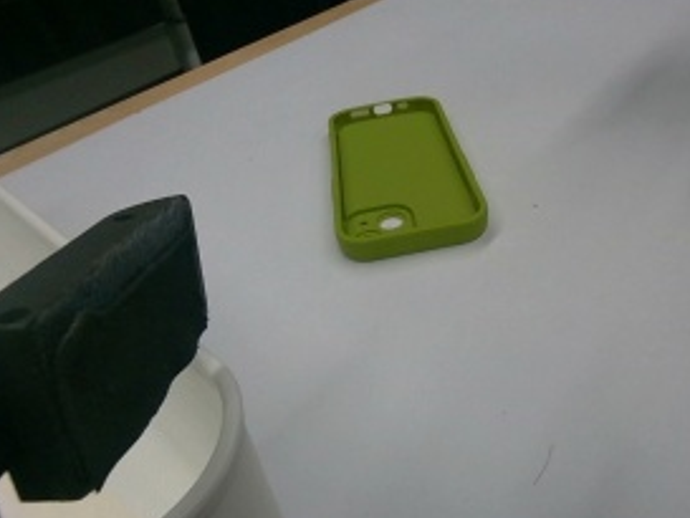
Q: the depth at point (175, 243), in centimetres?
A: 8.7 centimetres
Q: Point (668, 309) closer than 50 centimetres to the lens? Write 1 for yes and 0 for no.
A: 1
Q: Estimate how far from the lens point (484, 266) is. Measure in centimetres.
A: 25.0 centimetres
Q: What's the depth of point (602, 66) in this frame, in centimetres?
A: 39.7 centimetres
Q: Depth ordering question: point (372, 466) in front of point (140, 59) relative to the camera? Write 1 for yes and 0 for no.
A: 1
Q: Give me the range from the camera to point (218, 142). Measure in centimetres.
A: 40.5 centimetres
Q: I'm wondering how far point (484, 266) is from point (372, 466). Measure in centimetres.
A: 10.7 centimetres
